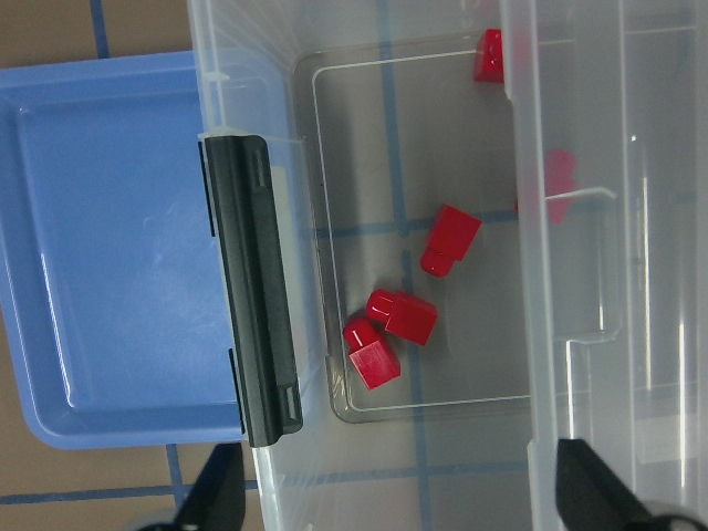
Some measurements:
The camera sees the spot at pixel (175, 172) at a depth of 446 millimetres.
When the spot at pixel (62, 301) and the spot at pixel (218, 460) are compared by camera distance, the farther is the spot at pixel (62, 301).
The direct distance between the spot at pixel (218, 460) and the spot at pixel (56, 472) works out to 477 millimetres.
Between the spot at pixel (458, 147) and the spot at pixel (56, 472), the one that comes first in depth is the spot at pixel (458, 147).
The distance between the lens and the spot at pixel (358, 252) is 449 millimetres.
In this image, the depth of the spot at pixel (302, 176) is roughly 435 millimetres.
